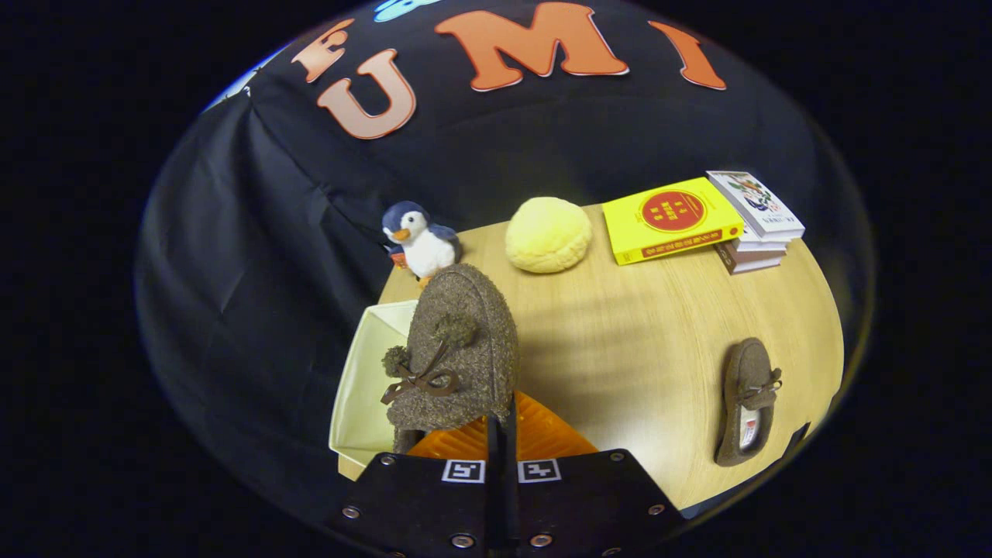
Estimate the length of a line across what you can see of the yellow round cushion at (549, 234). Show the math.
True size ≈ 15.5 cm
Opposite edges: (506, 234), (590, 234)
Size in pixels = 590 - 506 = 84 px
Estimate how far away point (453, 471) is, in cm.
6.1
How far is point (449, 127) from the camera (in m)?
0.499
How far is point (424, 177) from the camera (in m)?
0.657
